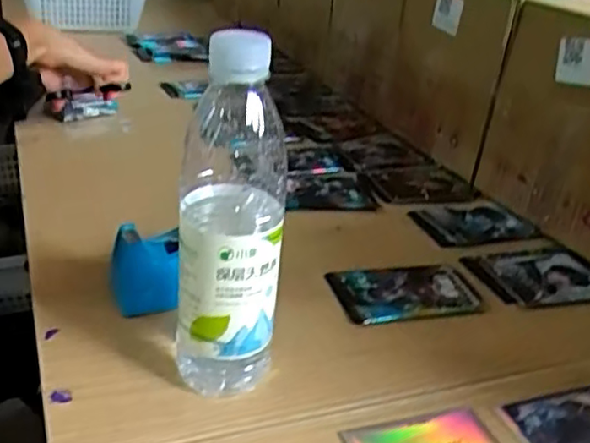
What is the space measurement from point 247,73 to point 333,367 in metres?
0.23

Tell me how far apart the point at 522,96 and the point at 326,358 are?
400mm

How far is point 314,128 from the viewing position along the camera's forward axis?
0.91m

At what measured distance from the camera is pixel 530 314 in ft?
1.86

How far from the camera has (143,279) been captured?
0.49 m

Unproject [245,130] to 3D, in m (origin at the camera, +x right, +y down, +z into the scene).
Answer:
(-0.029, -0.053, 0.386)

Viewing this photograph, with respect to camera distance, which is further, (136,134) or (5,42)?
(136,134)

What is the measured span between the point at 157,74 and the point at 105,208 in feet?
1.19

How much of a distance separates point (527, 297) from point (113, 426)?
0.37 meters

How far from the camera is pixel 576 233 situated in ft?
2.17

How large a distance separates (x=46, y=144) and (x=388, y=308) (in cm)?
53.2

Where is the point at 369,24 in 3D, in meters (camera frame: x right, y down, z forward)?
(0.112, -0.297, 1.008)

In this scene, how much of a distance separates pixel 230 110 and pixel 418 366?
24.1 cm

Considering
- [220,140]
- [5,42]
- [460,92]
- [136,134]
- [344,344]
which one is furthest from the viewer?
[136,134]

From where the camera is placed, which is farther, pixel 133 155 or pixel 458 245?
pixel 133 155

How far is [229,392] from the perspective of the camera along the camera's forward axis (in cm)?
43.3

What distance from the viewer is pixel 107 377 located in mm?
438

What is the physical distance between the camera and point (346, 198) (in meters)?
0.71

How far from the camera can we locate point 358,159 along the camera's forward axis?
2.720ft

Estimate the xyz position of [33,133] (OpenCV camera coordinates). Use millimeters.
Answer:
(-332, -112, 825)

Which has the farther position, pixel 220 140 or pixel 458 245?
pixel 458 245

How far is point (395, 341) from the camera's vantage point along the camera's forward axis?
1.677ft

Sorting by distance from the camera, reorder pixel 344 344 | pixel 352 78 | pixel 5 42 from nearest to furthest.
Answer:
1. pixel 344 344
2. pixel 5 42
3. pixel 352 78
